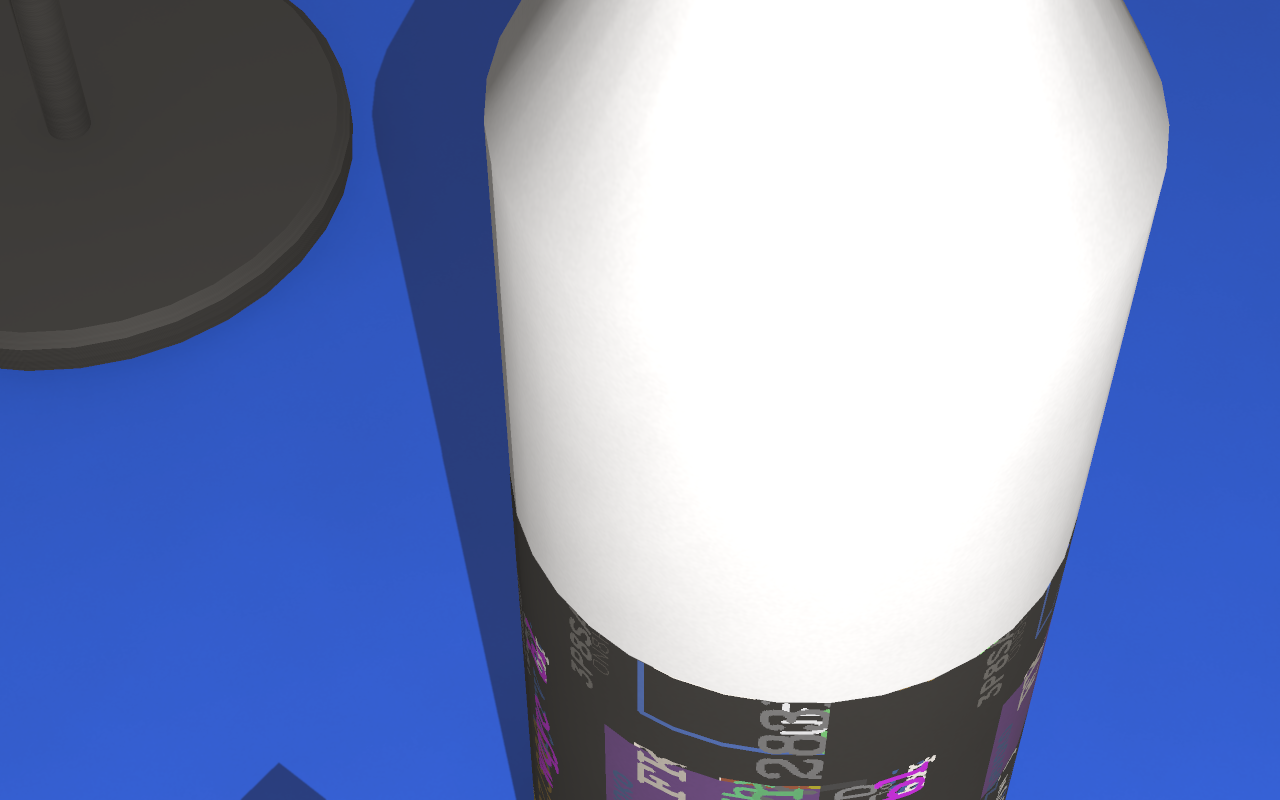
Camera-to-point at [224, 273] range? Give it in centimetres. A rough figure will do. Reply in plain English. The depth is 58 cm.
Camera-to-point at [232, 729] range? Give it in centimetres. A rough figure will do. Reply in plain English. The depth is 51 cm.
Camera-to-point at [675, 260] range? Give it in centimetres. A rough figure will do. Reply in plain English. The depth is 28 cm.
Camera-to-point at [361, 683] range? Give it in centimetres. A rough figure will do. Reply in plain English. The depth is 52 cm.
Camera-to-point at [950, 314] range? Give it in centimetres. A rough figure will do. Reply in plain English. The depth is 28 cm.
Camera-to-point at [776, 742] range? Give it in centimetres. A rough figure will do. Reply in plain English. The depth is 35 cm.
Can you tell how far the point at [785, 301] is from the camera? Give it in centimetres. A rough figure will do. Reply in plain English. Roughly 28 cm.
